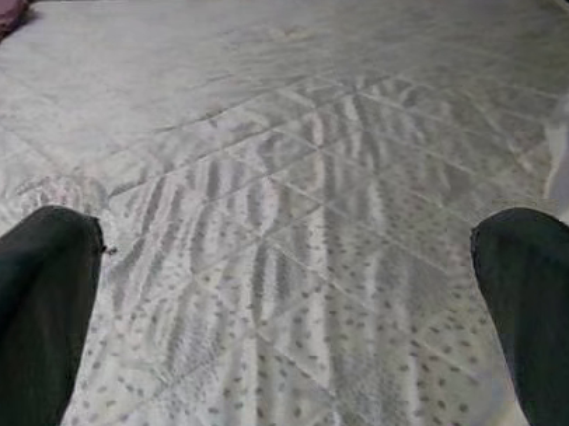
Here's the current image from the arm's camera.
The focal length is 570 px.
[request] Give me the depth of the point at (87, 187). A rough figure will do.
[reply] 726 mm
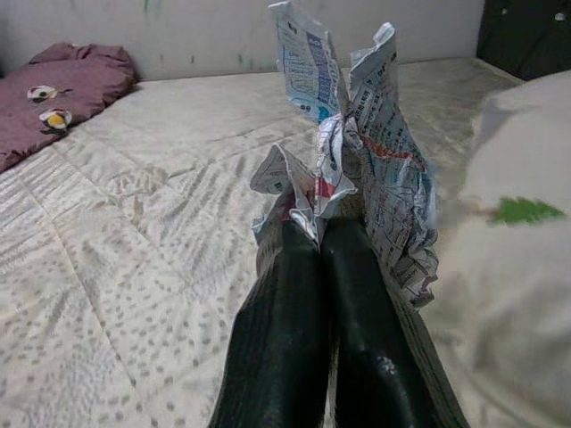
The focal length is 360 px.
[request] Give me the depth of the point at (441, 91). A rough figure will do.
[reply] 955 mm
